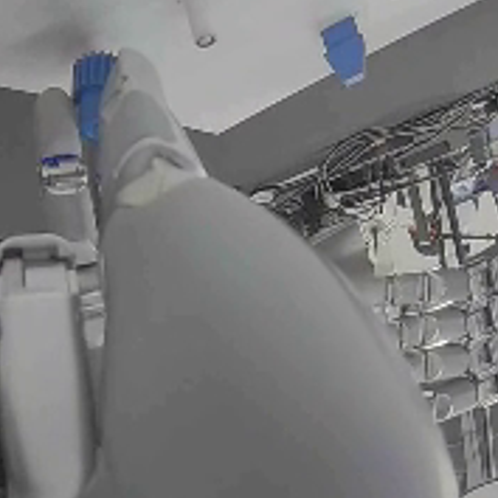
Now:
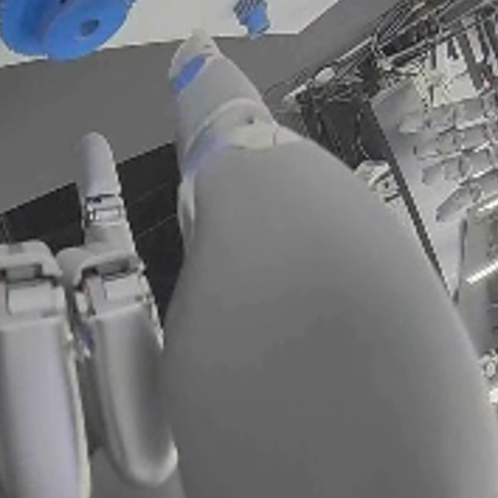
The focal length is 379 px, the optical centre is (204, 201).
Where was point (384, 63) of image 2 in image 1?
[329, 199]
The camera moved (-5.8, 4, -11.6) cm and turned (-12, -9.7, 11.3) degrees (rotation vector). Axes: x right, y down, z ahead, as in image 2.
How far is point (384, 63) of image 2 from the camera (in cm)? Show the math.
In image 1: (329, 199)
Lens distortion: too large to triangulate
Estimated depth ≈ 72.7 cm
